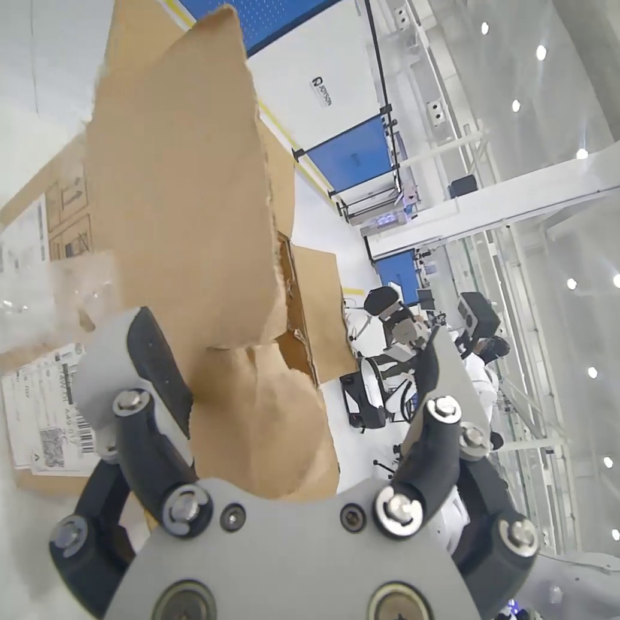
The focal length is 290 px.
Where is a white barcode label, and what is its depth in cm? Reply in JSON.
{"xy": [51, 440], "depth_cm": 19.1}
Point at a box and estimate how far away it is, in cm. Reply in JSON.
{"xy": [177, 181], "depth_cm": 13.9}
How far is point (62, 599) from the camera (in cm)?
21.8
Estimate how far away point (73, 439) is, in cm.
17.9
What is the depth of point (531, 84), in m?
4.517
